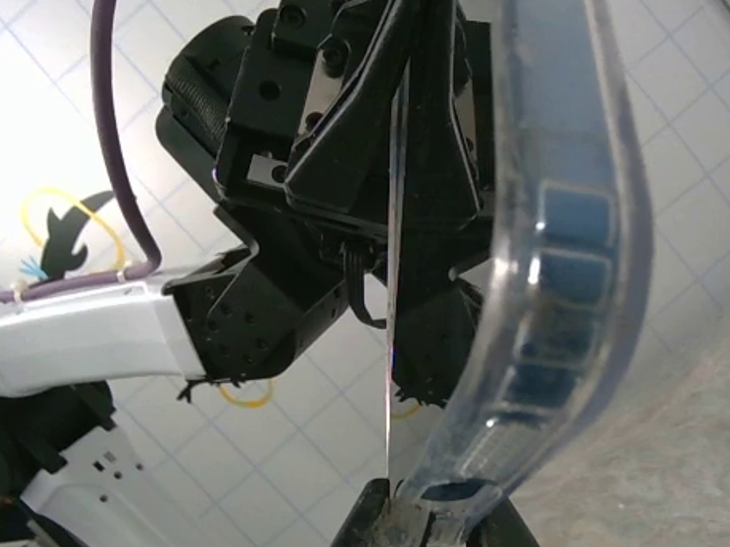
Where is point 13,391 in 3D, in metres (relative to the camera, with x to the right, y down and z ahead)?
(-0.219, 0.074, 0.407)

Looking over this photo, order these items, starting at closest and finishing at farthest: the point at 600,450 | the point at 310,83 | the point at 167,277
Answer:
1. the point at 310,83
2. the point at 167,277
3. the point at 600,450

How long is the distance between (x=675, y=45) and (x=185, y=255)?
64.8 centimetres

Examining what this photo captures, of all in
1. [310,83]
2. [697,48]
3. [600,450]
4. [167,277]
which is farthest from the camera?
[697,48]

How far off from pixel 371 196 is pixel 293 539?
71.2 centimetres

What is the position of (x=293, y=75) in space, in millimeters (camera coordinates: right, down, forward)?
(-22, -62, 199)

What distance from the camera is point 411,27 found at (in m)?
0.128

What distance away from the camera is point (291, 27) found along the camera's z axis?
7.75 inches

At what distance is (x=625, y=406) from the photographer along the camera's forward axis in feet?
2.179

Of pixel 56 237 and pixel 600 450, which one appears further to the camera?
pixel 56 237

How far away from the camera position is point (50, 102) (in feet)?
2.513

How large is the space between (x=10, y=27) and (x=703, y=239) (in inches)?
34.17

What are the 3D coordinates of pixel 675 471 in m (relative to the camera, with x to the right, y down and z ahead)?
(0.266, 0.170, 0.508)

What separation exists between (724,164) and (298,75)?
71.6 cm

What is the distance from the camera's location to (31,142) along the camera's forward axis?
30.36 inches

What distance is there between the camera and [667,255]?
748 millimetres

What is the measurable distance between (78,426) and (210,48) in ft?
0.986

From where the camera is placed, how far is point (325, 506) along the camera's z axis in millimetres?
786

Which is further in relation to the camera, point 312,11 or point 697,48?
point 697,48

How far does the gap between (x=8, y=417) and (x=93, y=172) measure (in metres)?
0.423

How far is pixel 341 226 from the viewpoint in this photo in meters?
0.205

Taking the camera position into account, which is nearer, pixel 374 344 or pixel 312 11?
pixel 312 11

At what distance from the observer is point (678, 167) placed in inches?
29.08
